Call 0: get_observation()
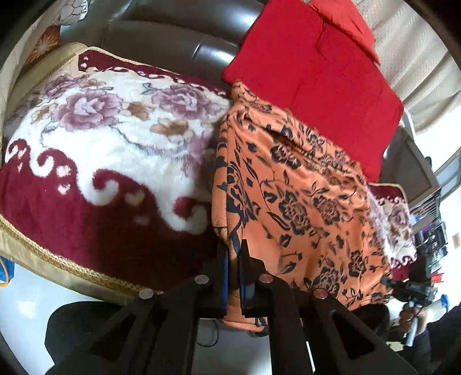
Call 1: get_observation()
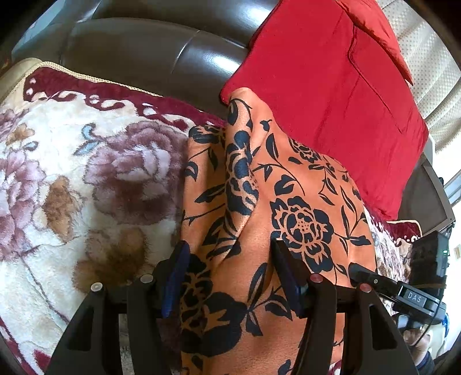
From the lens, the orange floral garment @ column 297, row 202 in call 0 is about 25.9 cm away.
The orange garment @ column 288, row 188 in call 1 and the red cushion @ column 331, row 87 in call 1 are 33.1 cm apart.
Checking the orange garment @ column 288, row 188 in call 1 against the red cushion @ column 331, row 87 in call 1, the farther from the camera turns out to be the red cushion.
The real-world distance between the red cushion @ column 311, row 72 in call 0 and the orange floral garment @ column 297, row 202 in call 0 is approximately 49.7 cm.
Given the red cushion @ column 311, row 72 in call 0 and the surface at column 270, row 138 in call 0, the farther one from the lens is the red cushion @ column 311, row 72 in call 0.
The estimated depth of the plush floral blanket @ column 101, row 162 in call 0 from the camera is 17.0 cm.
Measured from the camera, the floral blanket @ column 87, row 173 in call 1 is 12.9 cm away.
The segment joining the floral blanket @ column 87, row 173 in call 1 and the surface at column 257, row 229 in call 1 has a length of 16.1 cm.
